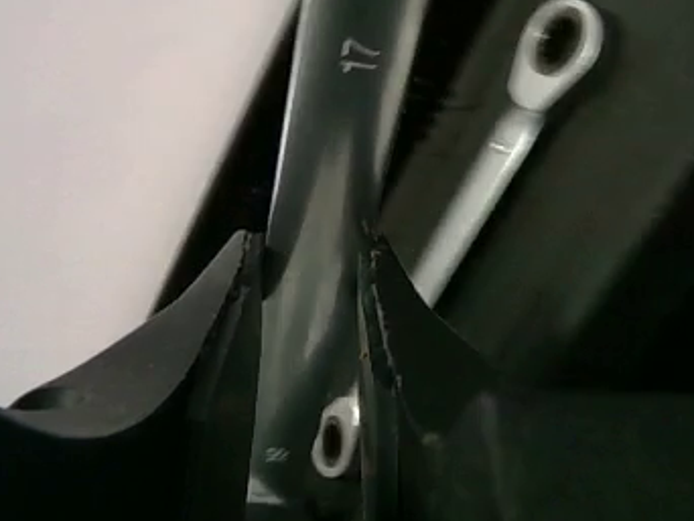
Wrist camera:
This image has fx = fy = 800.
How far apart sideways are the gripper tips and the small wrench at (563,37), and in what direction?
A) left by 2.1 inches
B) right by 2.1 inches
B) right by 2.1 inches
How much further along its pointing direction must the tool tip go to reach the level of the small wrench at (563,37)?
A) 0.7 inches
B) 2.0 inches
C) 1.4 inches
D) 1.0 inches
B) 2.0 inches
